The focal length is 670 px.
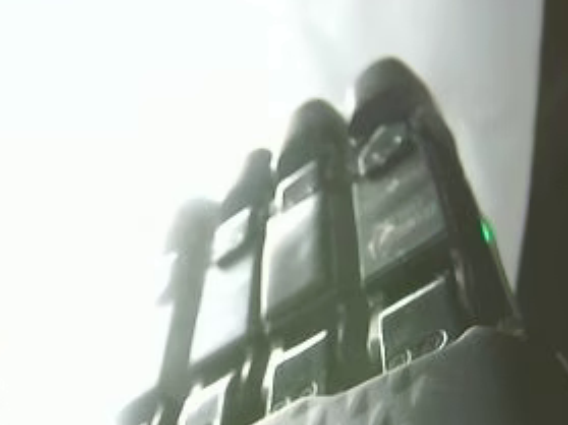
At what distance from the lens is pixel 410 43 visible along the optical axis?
0.866 feet

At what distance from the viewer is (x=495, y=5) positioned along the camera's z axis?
9.75 inches

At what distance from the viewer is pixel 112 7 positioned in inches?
12.62

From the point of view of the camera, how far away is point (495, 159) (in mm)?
272

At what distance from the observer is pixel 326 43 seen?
0.281 meters

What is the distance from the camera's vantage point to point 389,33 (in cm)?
26.6

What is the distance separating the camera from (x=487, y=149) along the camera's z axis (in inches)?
10.67

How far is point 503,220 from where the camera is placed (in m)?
0.281

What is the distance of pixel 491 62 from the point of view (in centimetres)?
25.6
